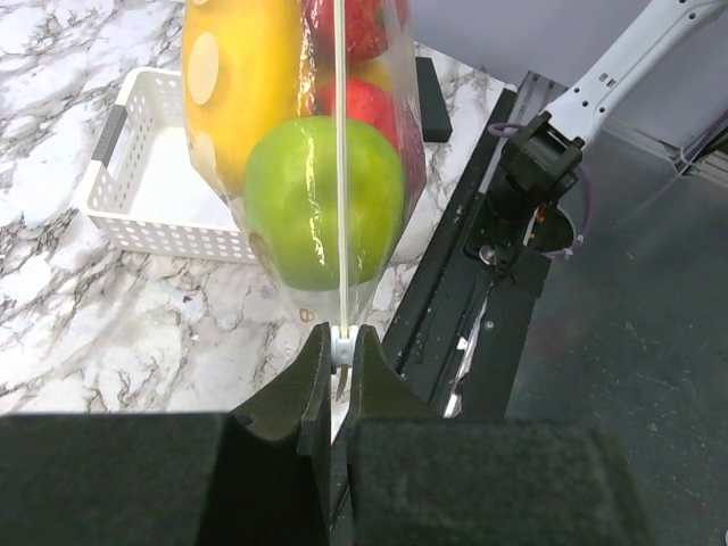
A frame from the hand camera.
Prompt: From this vantage point, how far off is pixel (493,328)?
Response: The camera is separated from pixel (493,328) by 53.4 cm.

Prompt: closest to cam between pixel (456,163) and pixel (255,44)?
Response: Of pixel (456,163) and pixel (255,44), the one in front from the camera's view is pixel (255,44).

Prompt: Between pixel (656,266) and pixel (6,370), which is at greater depth?
Response: Depth comparison of pixel (656,266) and pixel (6,370): the farther is pixel (656,266).

Prompt: From this vantage point, how far off is pixel (339,357)?
Response: The range from the camera to pixel (339,357) is 13.3 cm.

Prompt: What depth would a depth sensor at the camera report for pixel (71,373)?
Response: Pixel (71,373) has a depth from the camera of 42.6 cm.

